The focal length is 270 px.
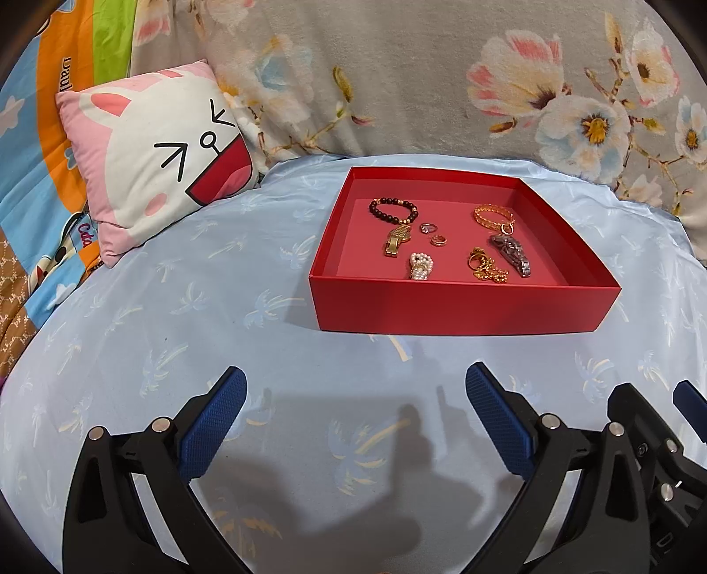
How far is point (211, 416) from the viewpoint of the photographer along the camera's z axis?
71 millimetres

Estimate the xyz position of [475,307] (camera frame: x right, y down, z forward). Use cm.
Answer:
(7.7, 1.3, 16.0)

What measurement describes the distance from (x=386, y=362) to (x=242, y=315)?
0.391 ft

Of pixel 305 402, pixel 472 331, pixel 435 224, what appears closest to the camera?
pixel 305 402

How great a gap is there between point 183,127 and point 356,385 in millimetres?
460

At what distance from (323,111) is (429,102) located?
0.194 meters

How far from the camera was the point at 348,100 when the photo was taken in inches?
15.84

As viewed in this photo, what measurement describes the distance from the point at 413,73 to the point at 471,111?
11.8 cm

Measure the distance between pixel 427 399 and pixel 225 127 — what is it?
52.9cm

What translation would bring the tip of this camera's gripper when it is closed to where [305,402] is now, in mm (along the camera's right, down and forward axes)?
(-28, 34, 17)

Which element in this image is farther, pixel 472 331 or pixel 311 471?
pixel 472 331

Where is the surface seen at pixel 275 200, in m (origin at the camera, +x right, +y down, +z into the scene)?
(-0.114, -0.126, 0.372)

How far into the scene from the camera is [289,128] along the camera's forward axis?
18.46 inches

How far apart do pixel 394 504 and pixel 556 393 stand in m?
0.125

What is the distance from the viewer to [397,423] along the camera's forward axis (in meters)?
0.136

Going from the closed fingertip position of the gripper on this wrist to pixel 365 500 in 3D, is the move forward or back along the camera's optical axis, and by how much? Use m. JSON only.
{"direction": "back", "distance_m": 0.028}

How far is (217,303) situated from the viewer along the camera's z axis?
0.217 m

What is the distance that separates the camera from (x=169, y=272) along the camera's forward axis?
25.9 centimetres

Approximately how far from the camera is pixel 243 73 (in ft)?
1.270

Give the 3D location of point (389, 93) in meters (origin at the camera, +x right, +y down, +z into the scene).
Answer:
(0.061, -0.333, 0.378)

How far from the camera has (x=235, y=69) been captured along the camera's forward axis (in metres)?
0.383

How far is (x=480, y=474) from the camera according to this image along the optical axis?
10.6 cm

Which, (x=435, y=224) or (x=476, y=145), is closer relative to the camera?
(x=435, y=224)

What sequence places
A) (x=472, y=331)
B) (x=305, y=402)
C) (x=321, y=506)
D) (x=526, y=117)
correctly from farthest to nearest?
(x=526, y=117), (x=472, y=331), (x=305, y=402), (x=321, y=506)

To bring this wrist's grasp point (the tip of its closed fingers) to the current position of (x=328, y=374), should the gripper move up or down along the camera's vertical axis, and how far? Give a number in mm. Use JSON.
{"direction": "down", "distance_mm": 20}

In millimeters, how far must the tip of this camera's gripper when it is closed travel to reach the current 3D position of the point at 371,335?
57
